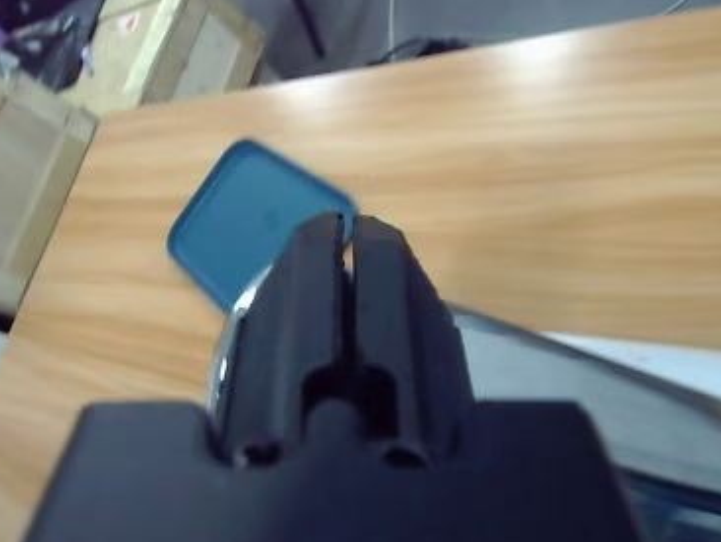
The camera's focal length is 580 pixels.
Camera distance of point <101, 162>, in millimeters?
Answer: Approximately 867 millimeters.
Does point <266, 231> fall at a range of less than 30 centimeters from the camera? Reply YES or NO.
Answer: NO.
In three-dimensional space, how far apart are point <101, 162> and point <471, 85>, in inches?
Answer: Approximately 23.2 inches.
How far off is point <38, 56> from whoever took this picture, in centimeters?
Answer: Approximately 199.2 centimeters.
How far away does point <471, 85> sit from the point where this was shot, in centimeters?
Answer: Approximately 55.0 centimeters.
